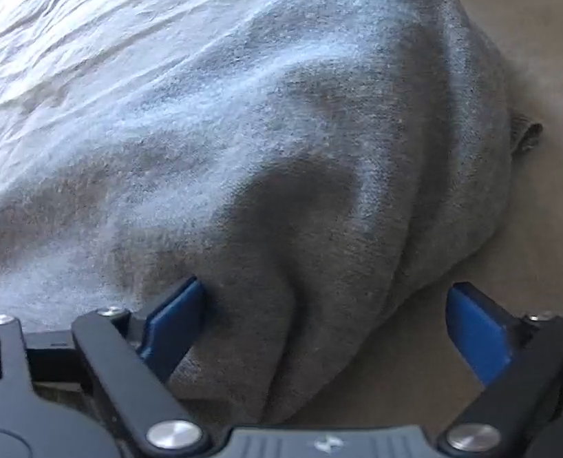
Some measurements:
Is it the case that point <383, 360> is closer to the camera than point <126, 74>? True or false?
true

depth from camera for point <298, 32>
170 mm

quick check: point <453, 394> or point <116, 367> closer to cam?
point <116, 367>

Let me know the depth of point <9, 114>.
395 mm

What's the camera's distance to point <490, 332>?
99 mm

